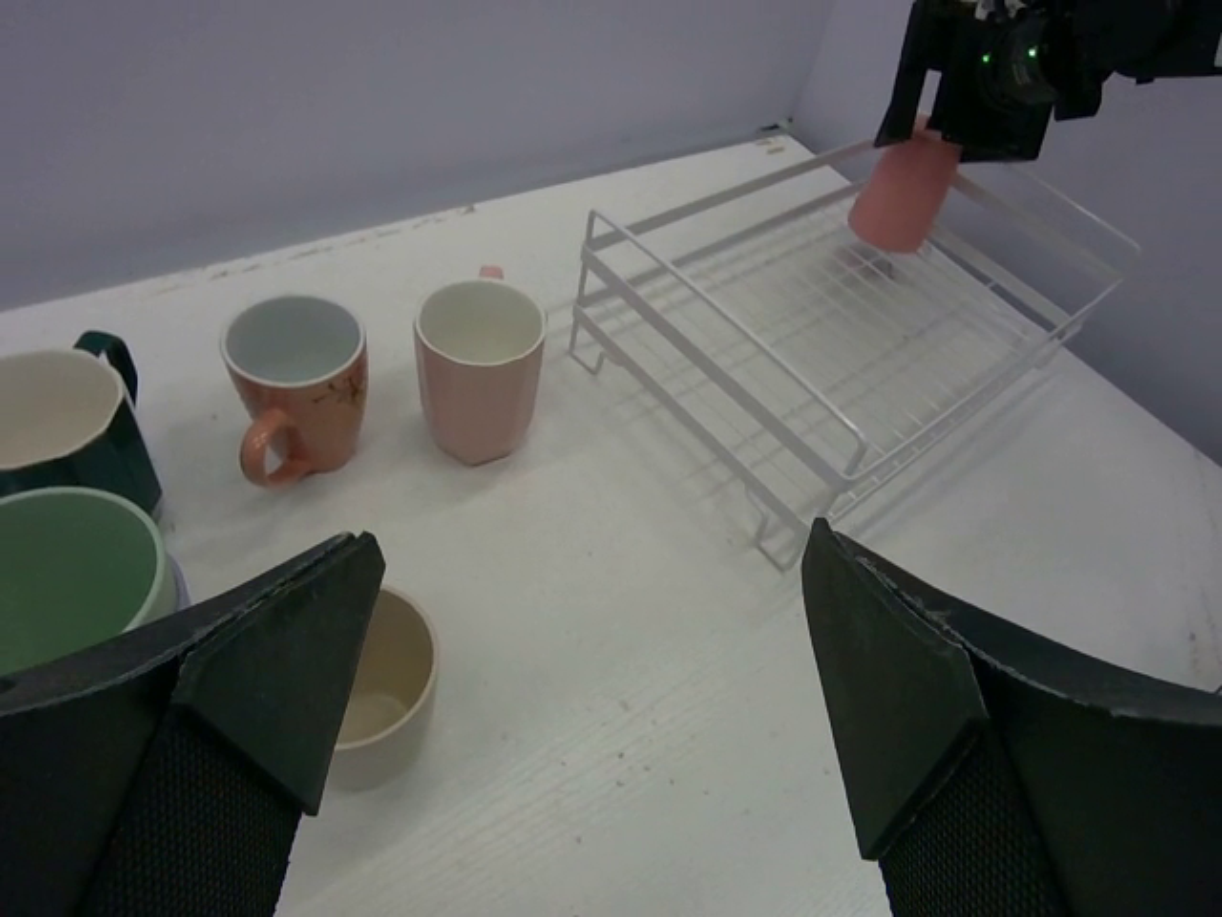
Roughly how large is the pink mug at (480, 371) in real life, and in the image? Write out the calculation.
Actual size ≈ 12.9 cm
Edges: (480, 272), (480, 463)
Apparent size = 463 − 272 = 191 px
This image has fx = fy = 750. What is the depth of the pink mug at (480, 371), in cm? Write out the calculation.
Distance = focal length × actual size ÷ apparent size = 750 × 12.9 ÷ 191 = 50.7 cm
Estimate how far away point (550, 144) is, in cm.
78.5
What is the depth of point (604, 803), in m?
0.41
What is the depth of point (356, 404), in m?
0.47
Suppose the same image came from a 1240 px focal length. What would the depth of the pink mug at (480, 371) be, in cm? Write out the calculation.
Distance = focal length × actual size ÷ apparent size = 1240 × 12.9 ÷ 191 = 83.7 cm
